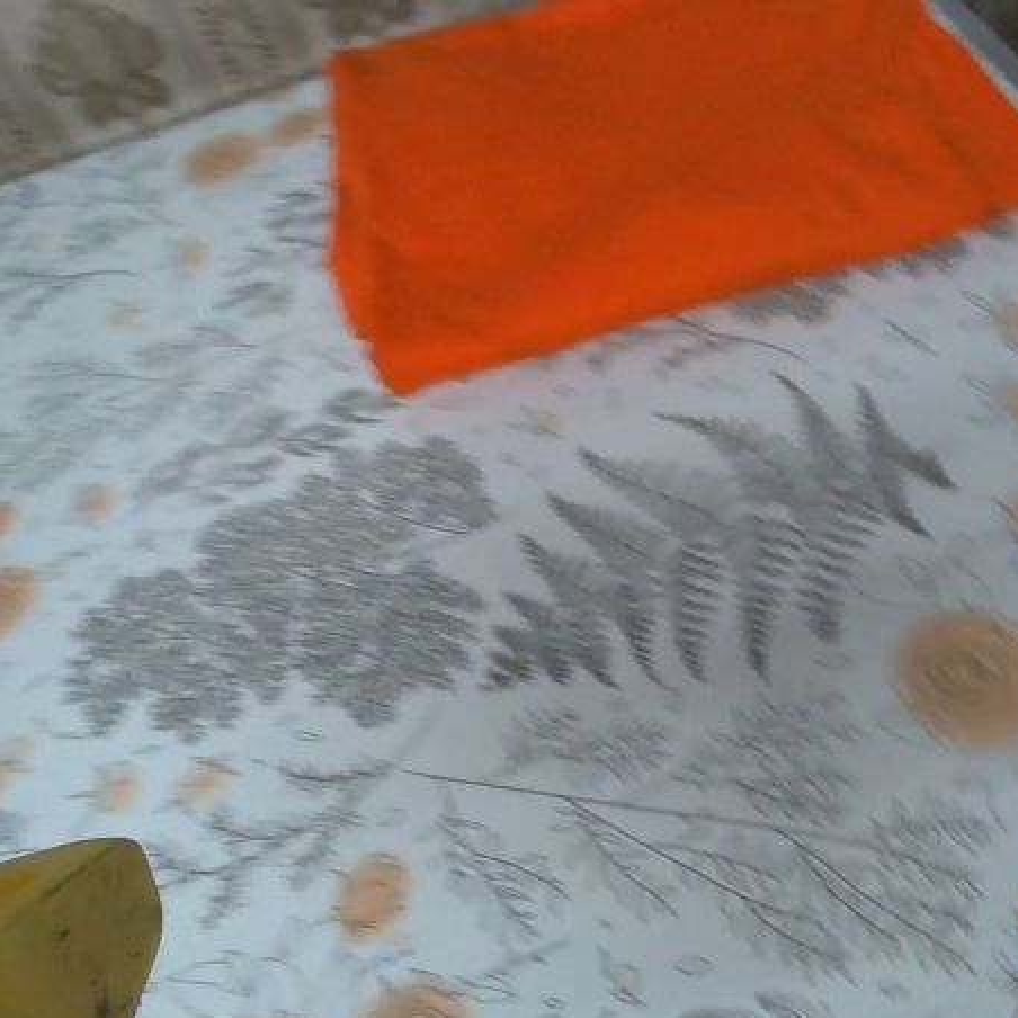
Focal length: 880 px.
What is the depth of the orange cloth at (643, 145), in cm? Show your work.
Real size ≈ 25.8 cm
Edge pixels: (331, 234), (966, 54)
Apparent size = √((966 − 331)² + (234 − 54)²) = 660 px
Depth = focal length × real size ÷ apparent size = 880 × 25.8 ÷ 660 = 34.4 cm
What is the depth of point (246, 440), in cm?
33.2
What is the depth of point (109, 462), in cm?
33.9
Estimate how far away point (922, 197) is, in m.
0.313
